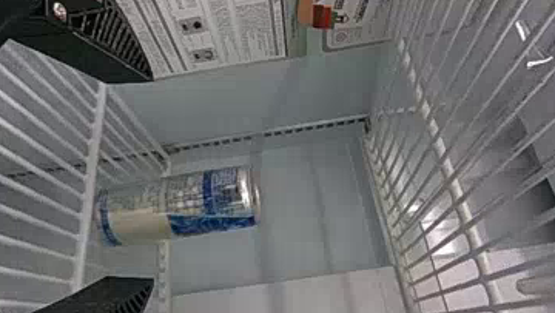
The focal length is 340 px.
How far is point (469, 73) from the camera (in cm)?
19.9
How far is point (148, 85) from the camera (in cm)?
34.8
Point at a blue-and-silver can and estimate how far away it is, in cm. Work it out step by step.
Pixel: (181, 204)
Endpoints: (97, 219), (257, 193)
Apparent size = sqrt((257 - 97)^2 + (219 - 193)^2) = 162 px
Physical size: about 13.0 cm
Distance = focal length * physical size / apparent size = 340 * 13.0 / 162 = 27.3 cm
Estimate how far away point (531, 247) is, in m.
0.376
